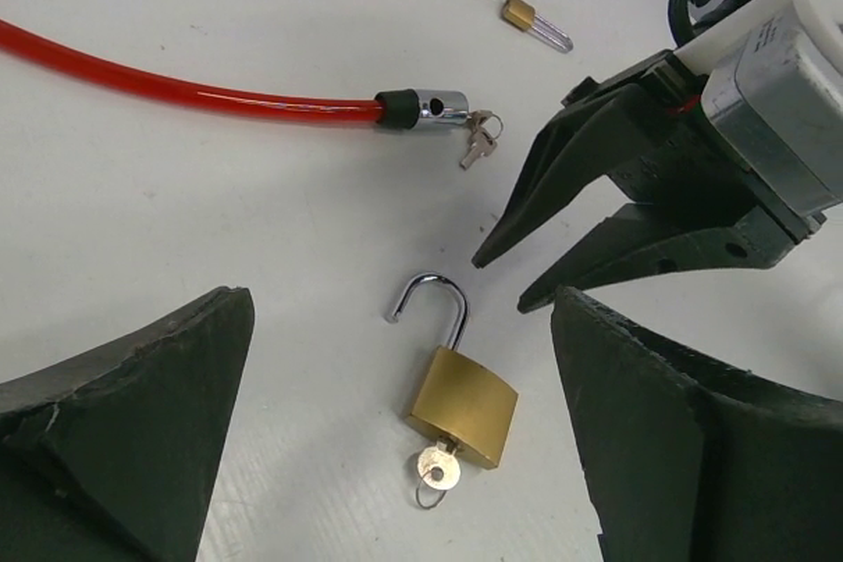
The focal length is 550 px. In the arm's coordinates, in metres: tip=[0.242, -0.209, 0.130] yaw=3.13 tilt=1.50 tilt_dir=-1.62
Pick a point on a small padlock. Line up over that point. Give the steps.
Small padlock: pixel (463, 405)
Going straight down, the gripper lands at: (290, 411)
Offset right in the picture ≈ 0.075 m
Offset up in the picture ≈ 0.009 m
Picture right, in the arm's axes = (cos(yaw), sin(yaw)) = (cos(3.13), sin(3.13)) = (-1.000, 0.012)
Picture up, in the arm's axes = (-sin(yaw), cos(yaw)) = (-0.012, -1.000)
Move = offset right · picture right + offset up · picture up = 0.075 · (-1.000, 0.012) + 0.009 · (-0.012, -1.000) = (-0.075, -0.008) m
Goal = tip + move = (0.242, -0.209) + (-0.075, -0.008) = (0.167, -0.217) m
Distance to move = √((-0.075)² + (-0.008)²) = 0.075 m
Lined up to begin with (within 0.02 m)? 0.075 ≥ 0.02, so no
